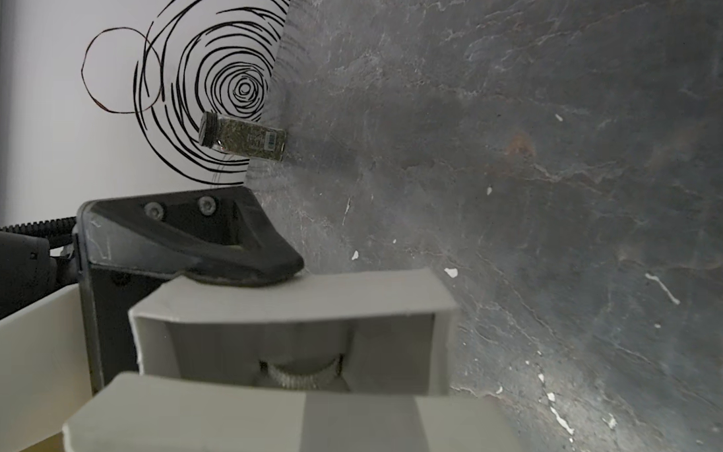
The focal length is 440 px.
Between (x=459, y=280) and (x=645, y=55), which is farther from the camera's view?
(x=459, y=280)

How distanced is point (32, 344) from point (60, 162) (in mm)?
616

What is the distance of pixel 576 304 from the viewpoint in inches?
9.02

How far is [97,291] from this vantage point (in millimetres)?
146

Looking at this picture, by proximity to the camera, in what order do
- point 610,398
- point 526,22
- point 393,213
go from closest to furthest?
1. point 610,398
2. point 526,22
3. point 393,213

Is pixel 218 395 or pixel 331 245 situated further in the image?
pixel 331 245

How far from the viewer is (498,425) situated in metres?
0.08

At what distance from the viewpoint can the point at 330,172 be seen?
455mm

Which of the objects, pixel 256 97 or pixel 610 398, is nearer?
pixel 610 398

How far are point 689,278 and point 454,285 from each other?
0.12 meters

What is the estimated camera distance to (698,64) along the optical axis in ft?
0.66

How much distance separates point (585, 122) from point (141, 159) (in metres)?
0.65

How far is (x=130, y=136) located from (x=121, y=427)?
2.307 ft

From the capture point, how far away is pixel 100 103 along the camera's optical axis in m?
0.62

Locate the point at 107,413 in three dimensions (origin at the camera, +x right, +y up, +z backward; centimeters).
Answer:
(-4.3, -3.0, -6.9)

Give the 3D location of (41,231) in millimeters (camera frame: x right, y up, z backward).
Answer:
(-176, -3, -218)

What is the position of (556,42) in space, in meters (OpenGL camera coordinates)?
(0.102, 0.092, -0.255)

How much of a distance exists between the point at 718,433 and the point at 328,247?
0.31m

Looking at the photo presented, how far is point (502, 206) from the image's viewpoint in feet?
0.89

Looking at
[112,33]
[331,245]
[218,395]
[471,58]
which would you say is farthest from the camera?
[112,33]

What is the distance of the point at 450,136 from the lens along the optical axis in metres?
0.32

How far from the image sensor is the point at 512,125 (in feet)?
0.90

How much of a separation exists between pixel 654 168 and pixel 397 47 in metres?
0.23
